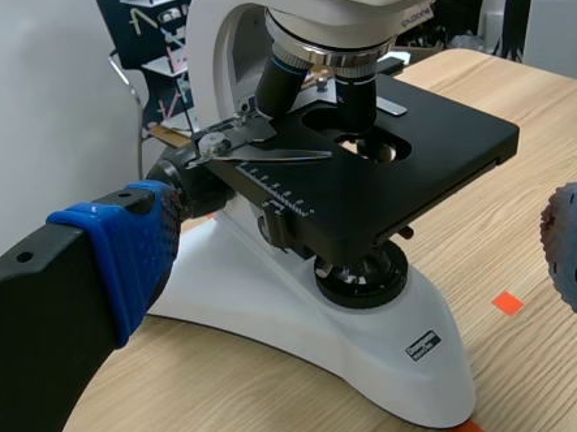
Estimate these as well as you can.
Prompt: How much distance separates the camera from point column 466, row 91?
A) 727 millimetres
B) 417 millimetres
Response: A)

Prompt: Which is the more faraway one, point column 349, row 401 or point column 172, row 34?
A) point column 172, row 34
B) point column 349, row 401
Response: A)

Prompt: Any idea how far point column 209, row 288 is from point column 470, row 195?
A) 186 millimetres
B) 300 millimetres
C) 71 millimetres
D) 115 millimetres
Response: B)

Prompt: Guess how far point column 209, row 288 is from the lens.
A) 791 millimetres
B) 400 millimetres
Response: B)

